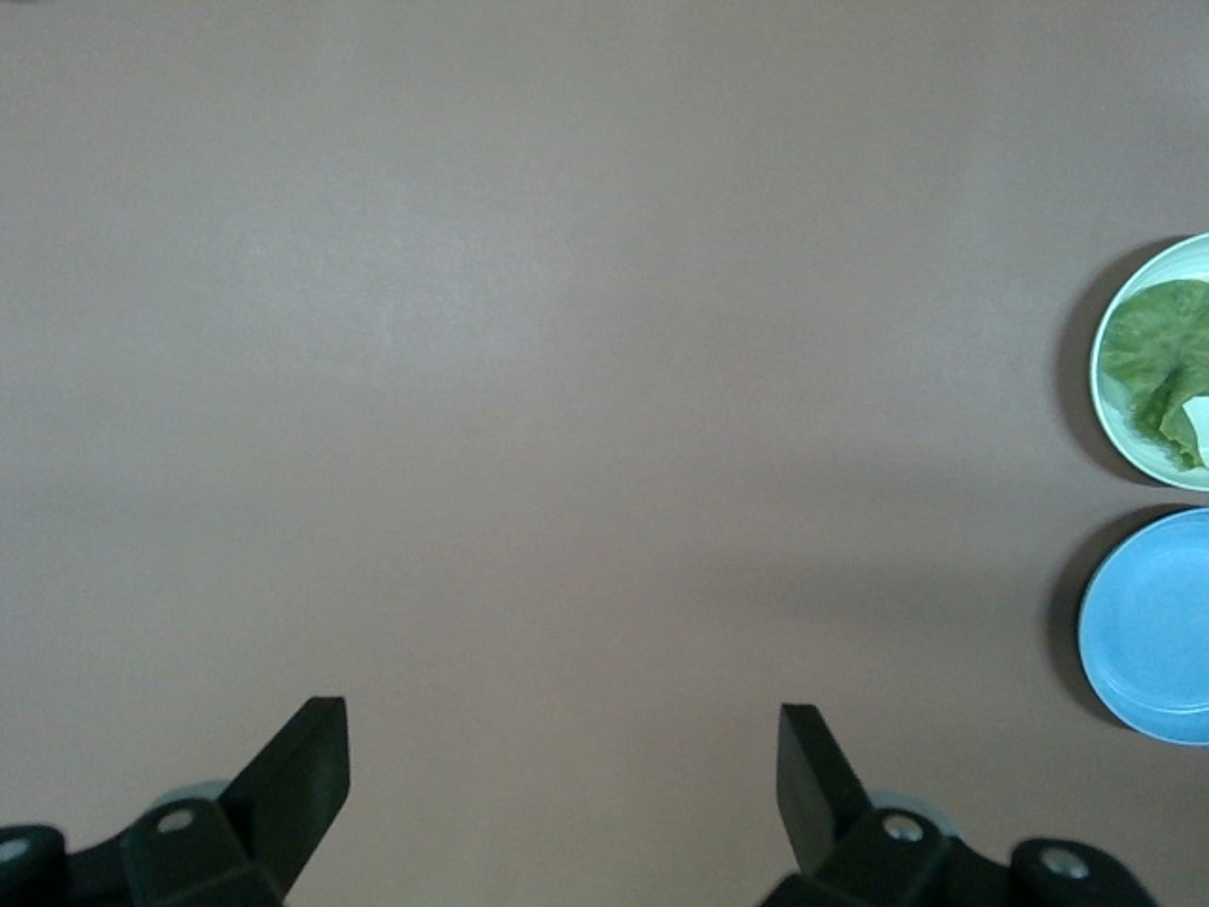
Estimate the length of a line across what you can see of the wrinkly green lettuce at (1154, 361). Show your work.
True size: about 12.0 cm
Edges: (1154, 286), (1154, 439)
Apparent size = 439 - 286 = 153 px
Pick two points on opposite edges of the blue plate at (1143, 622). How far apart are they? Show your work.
True size: about 17.3 cm
Edges: (1143, 528), (1143, 732)
Apparent size = 732 - 528 = 204 px
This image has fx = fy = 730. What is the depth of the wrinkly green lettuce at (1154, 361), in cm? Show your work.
Depth = focal length * true size / apparent size = 730 * 12.0 / 153 = 57.3 cm
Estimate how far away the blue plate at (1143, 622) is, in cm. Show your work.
Depth = focal length * true size / apparent size = 730 * 17.3 / 204 = 61.9 cm
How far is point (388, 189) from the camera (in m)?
0.591
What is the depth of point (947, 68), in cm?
55.9
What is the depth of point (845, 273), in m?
0.582
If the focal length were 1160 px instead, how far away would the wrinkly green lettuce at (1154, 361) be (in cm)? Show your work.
Depth = focal length * true size / apparent size = 1160 * 12.0 / 153 = 91.0 cm
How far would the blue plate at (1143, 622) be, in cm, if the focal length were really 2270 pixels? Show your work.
Depth = focal length * true size / apparent size = 2270 * 17.3 / 204 = 192.5 cm
